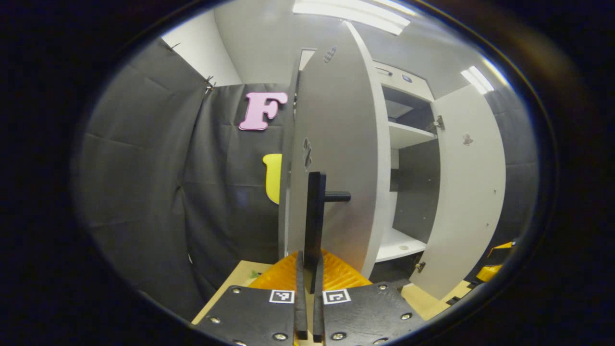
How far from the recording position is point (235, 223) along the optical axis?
409mm

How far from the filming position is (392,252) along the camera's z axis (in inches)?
8.95

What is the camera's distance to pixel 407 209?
0.311m

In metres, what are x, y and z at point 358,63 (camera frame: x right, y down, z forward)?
(0.051, -0.125, 0.105)

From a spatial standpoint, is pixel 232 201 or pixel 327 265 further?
pixel 232 201

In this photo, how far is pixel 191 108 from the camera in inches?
13.65

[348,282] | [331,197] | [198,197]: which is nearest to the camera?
[348,282]

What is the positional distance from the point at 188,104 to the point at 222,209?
39.7cm

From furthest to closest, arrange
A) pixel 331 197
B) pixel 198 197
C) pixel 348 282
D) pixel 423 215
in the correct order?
pixel 198 197
pixel 423 215
pixel 331 197
pixel 348 282

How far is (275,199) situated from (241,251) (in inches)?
9.18

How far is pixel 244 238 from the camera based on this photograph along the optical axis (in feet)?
1.359

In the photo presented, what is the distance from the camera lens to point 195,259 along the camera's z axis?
0.359 metres

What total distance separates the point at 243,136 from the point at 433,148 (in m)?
0.489

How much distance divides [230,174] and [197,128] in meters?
0.214

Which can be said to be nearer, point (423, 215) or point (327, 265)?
point (327, 265)

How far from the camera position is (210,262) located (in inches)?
14.87

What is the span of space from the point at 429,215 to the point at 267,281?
320mm

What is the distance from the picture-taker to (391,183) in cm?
36.0

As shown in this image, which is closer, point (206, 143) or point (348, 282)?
point (348, 282)

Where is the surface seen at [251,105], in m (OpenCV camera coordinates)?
(-0.177, -0.254, 0.423)

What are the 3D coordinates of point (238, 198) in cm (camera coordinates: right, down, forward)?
(-19.9, 7.4, 41.2)

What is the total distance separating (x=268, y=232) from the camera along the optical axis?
0.429 m

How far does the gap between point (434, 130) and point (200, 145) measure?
0.604m
